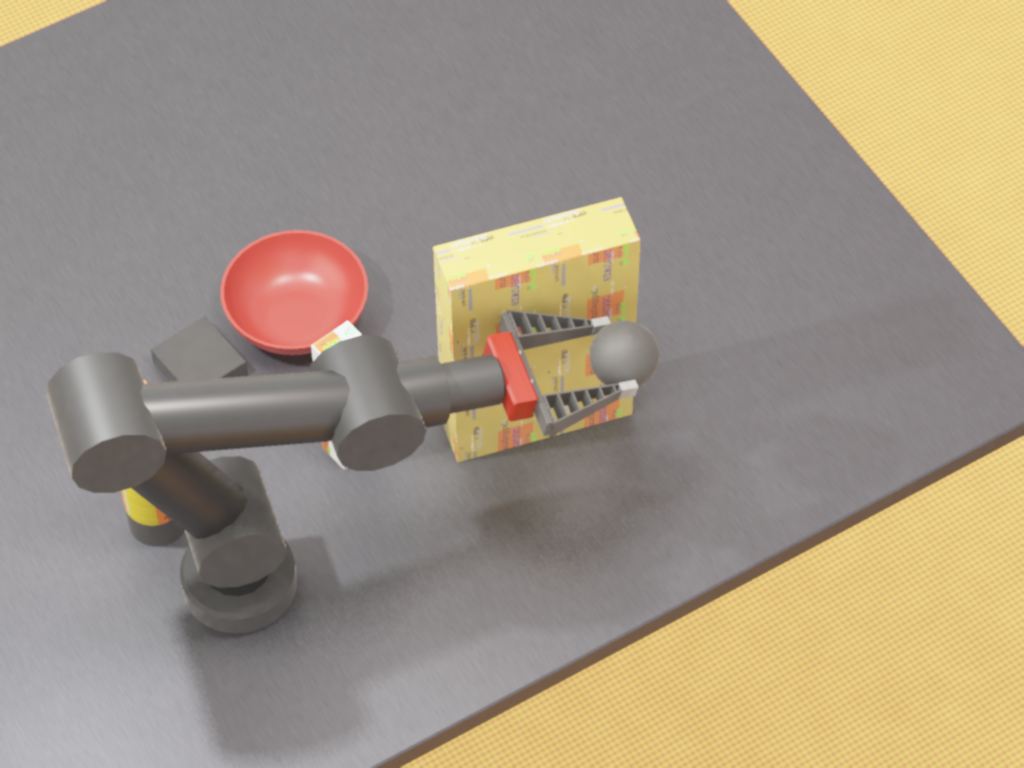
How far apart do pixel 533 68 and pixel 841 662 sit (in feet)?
3.313

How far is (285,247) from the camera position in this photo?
122.82 inches

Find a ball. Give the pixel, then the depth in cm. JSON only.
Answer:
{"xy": [624, 353], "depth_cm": 278.5}

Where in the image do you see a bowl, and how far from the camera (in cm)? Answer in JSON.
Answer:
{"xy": [293, 290], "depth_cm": 312.3}

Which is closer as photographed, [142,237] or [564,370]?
[564,370]

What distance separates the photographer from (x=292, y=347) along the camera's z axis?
3026 mm

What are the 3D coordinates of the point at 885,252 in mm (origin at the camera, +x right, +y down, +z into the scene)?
(397, -140, 3151)

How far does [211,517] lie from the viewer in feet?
9.026

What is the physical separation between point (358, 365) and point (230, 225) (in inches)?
20.55

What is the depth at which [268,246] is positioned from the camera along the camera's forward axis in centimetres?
311.3

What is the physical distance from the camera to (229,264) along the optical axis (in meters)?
3.086

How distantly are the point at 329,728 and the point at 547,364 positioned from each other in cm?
41.4

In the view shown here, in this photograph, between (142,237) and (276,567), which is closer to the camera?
(276,567)

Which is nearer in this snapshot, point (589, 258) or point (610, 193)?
point (589, 258)

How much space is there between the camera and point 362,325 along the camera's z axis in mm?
3102

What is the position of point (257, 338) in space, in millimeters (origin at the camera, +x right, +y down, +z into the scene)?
(-264, -47, 3074)

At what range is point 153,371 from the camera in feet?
10.073

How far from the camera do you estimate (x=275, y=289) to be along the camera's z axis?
10.244 ft

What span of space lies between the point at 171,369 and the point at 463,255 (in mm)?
411
